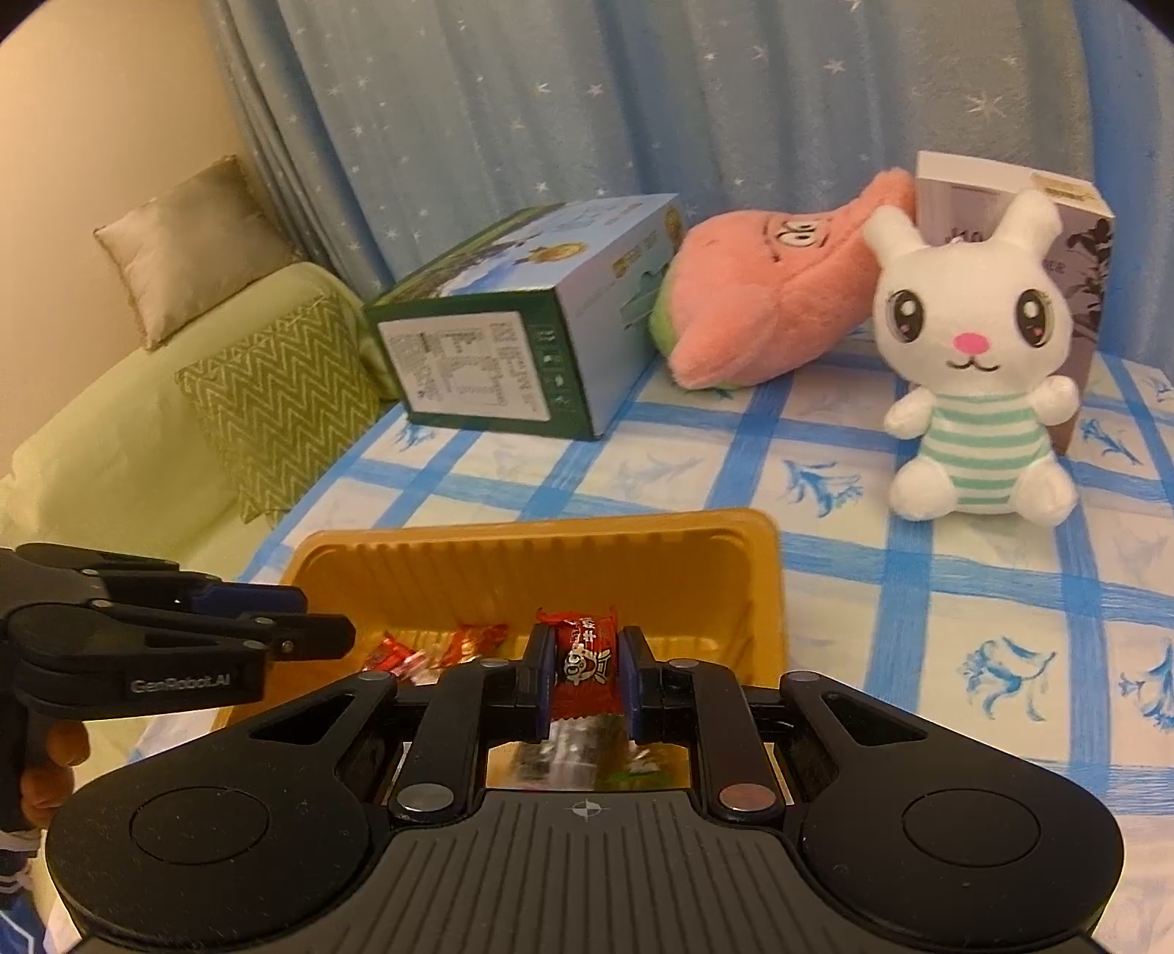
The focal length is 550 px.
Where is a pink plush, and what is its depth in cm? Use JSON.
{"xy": [760, 293], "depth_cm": 34.1}
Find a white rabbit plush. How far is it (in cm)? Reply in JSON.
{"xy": [972, 323], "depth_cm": 21.6}
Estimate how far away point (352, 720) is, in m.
0.074
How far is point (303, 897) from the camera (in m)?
0.037
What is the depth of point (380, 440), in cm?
49.9
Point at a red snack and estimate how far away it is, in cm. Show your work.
Position in the image: (585, 641)
Edge pixels: (577, 614), (585, 716)
Span in the image = √((585 - 577)² + (716 - 614)²) = 102 px
True span ≈ 2.5 cm
Depth = focal length · true span / span in the image = 550 · 2.5 / 102 = 13.5 cm
